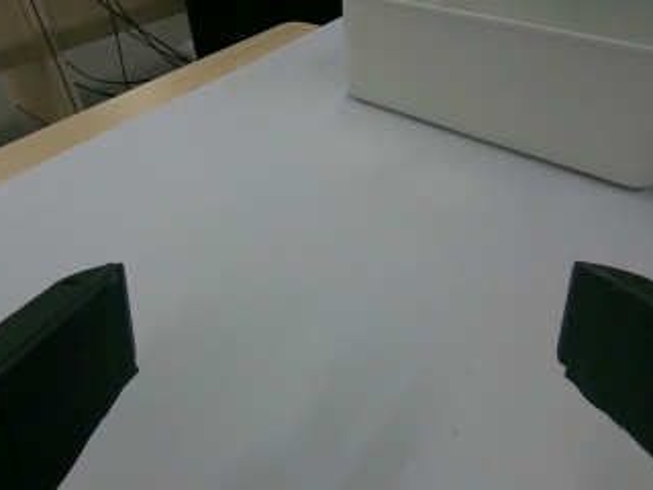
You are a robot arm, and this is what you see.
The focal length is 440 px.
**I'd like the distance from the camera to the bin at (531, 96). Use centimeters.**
Looks like 32.0 centimeters.

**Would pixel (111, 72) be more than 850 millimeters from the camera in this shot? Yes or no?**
Yes.

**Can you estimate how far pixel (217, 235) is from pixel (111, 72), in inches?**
About 81.9 inches apart.

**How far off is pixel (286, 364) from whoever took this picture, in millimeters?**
It's roughly 220 millimeters from the lens.

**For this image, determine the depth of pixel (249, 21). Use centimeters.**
Pixel (249, 21) sits about 139.5 centimeters away.

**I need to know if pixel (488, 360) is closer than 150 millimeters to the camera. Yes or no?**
No.

